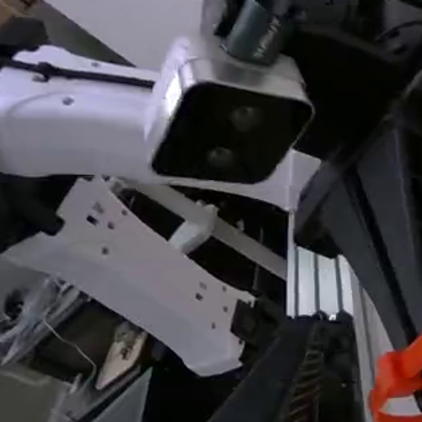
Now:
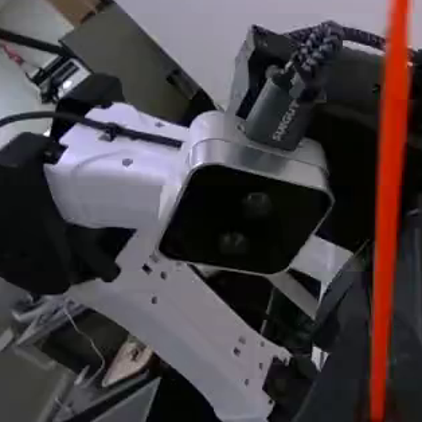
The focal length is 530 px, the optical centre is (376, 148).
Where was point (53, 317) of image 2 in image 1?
[34, 332]
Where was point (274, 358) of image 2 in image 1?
[239, 301]
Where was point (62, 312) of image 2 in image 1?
[42, 325]
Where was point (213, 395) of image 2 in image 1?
[179, 347]
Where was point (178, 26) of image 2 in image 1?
[96, 1]
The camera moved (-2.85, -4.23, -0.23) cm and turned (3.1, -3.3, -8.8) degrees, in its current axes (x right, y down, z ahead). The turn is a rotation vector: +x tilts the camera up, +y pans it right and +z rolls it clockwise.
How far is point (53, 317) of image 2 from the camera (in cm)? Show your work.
In image 1: (34, 332)
Lens distortion: too large to triangulate
Estimated depth ~ 175.7 cm
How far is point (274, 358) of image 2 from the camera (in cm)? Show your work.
In image 1: (239, 301)
Lens distortion: small
Without the rotation = (239, 301) rotated by (-3.1, 3.3, 8.8) degrees = (245, 309)
Disparity in y = 309 - 358 = -49 px
Pixels from centre = 309 - 148 = 161 px
Depth = (focal length * move down - pixels from centre * move ahead) / disparity = (530 * (-4.23) - 161 * (-0.23)) / (-49) = (-2241.9 - (-37.03)) / (-49) = -2204.87 / (-49) = 45.0 cm
